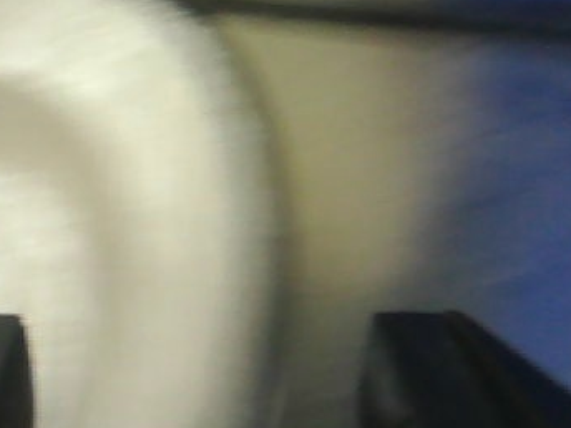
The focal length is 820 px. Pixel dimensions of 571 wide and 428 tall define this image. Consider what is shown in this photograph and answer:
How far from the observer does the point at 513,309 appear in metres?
0.22

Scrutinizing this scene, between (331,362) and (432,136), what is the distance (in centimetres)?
8.0

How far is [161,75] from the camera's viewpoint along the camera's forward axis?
0.699 ft

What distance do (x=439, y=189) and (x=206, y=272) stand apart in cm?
8.9

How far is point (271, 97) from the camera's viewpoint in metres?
0.28

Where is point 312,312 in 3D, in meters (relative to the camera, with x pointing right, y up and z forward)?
(0.007, -0.027, 0.228)

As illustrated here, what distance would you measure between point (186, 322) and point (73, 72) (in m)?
0.08

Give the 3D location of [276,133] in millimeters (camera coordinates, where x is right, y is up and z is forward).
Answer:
(-3, 26, 266)

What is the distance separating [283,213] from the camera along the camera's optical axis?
0.24 meters

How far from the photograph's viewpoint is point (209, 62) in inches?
8.35

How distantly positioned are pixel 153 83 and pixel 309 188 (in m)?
0.06

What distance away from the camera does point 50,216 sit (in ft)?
0.67

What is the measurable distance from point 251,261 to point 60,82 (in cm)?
7.4

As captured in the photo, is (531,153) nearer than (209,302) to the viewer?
No

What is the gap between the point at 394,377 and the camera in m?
0.10

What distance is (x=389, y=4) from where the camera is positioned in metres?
0.29

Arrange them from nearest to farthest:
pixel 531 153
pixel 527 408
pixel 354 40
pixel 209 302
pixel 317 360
pixel 527 408 → pixel 209 302 → pixel 317 360 → pixel 531 153 → pixel 354 40

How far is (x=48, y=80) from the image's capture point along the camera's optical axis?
20.8 centimetres

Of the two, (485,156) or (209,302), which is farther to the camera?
(485,156)

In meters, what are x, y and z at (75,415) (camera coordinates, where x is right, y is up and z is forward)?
(-0.046, -0.045, 0.181)

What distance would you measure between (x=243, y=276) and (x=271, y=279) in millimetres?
14

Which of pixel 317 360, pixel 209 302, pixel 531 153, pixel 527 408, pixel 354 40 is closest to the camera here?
pixel 527 408
